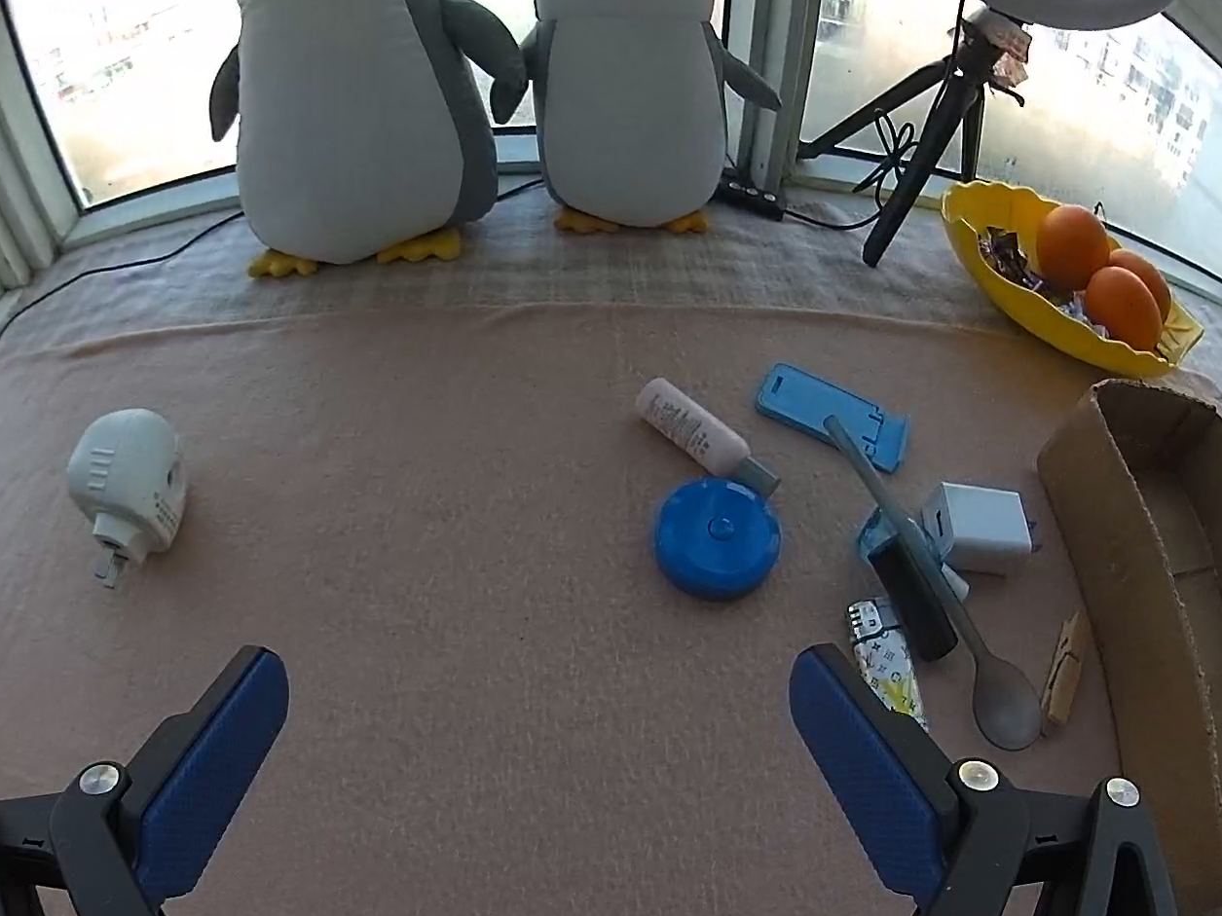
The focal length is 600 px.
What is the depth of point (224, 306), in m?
0.346
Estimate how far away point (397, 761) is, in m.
0.183
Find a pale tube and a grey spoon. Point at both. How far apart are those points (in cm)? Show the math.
Pale tube: pixel (691, 424), depth ≈ 24.4 cm
Grey spoon: pixel (1008, 710), depth ≈ 17.3 cm
Offset across the image ≈ 17.1 cm
Depth offset = 24.4 − 17.3 = 7.1 cm
Total distance = √(offset across the image² + depth offset²) = √(17.1² + 7.1²) = 18.5 cm
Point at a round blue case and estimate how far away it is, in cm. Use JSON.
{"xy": [716, 539], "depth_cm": 21.5}
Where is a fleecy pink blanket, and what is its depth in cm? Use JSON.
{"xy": [456, 705], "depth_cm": 19.6}
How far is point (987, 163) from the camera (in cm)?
38.5
